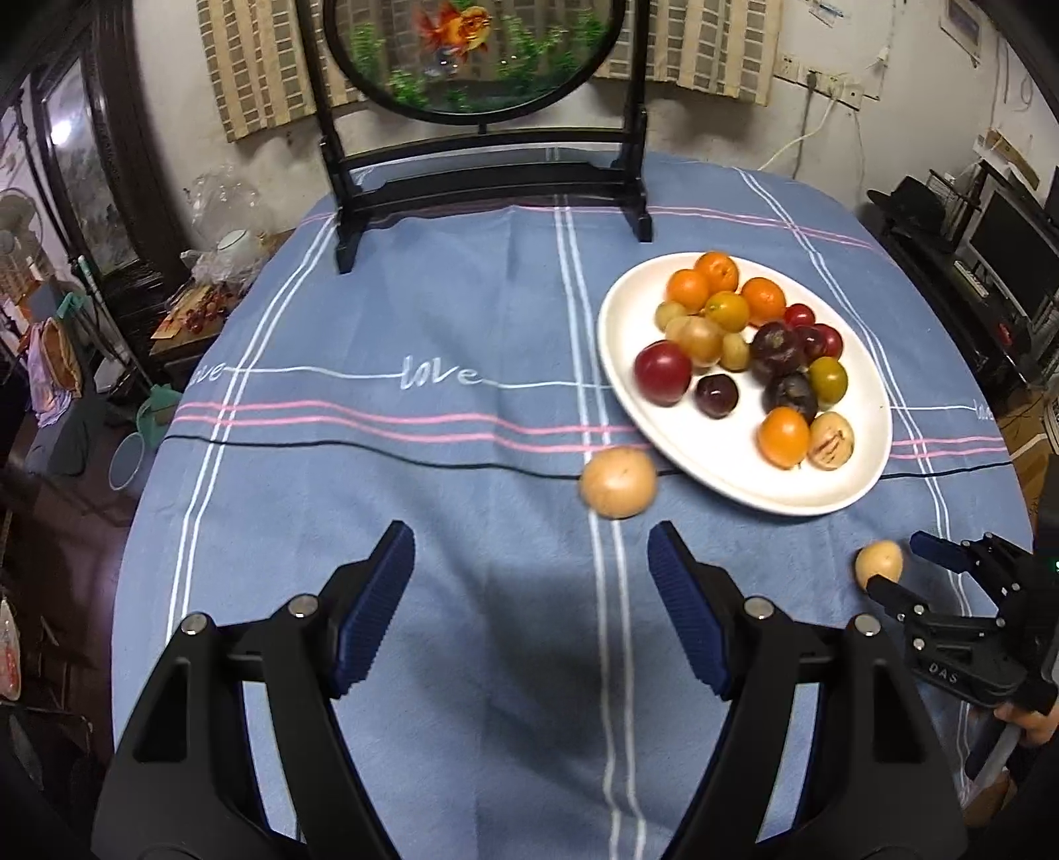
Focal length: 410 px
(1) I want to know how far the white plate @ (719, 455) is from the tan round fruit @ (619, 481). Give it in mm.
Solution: 80
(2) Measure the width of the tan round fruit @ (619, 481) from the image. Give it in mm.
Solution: 45
